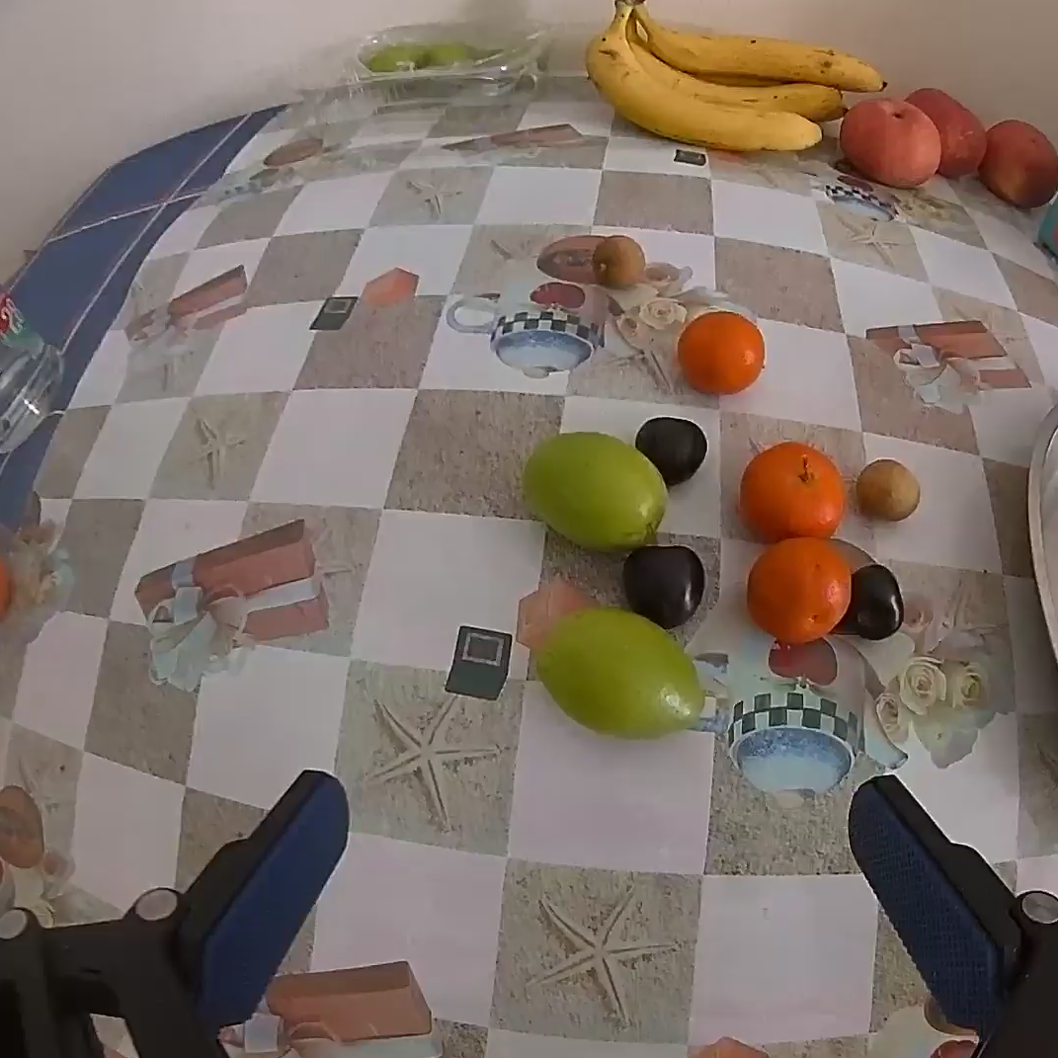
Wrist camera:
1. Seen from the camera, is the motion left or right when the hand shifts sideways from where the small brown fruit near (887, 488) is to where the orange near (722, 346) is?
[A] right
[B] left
B
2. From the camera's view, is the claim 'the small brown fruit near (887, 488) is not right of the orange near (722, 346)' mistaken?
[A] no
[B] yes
B
